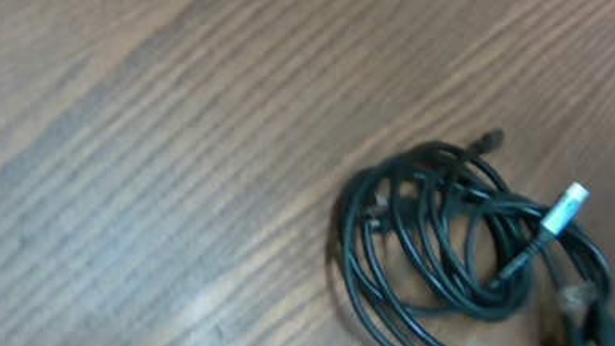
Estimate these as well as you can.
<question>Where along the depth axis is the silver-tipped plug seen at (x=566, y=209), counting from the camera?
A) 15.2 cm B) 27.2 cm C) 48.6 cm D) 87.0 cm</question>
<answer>B)</answer>
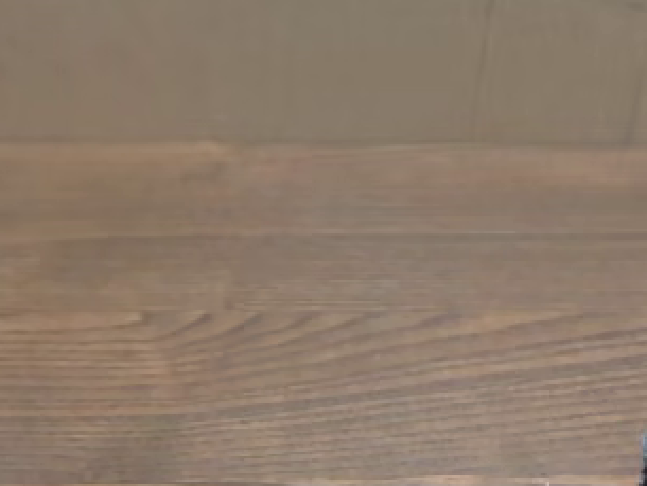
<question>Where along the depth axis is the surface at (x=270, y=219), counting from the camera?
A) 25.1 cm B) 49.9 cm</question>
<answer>B)</answer>
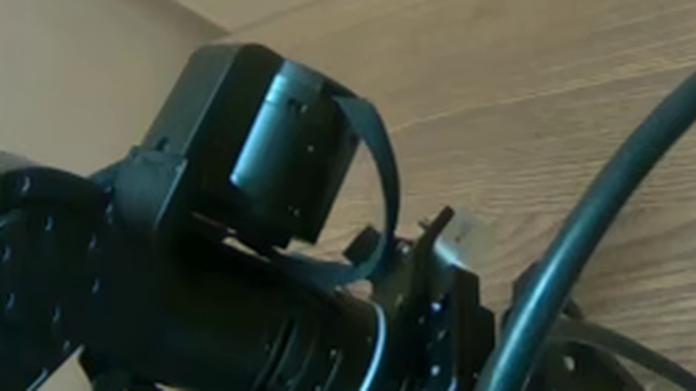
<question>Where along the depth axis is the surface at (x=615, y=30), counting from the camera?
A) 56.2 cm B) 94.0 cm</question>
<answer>A)</answer>
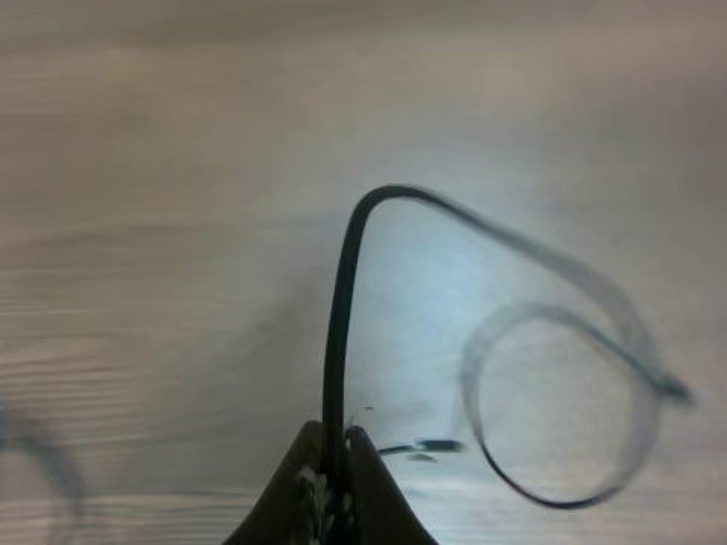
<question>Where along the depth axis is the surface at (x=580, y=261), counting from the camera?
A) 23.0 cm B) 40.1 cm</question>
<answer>B)</answer>
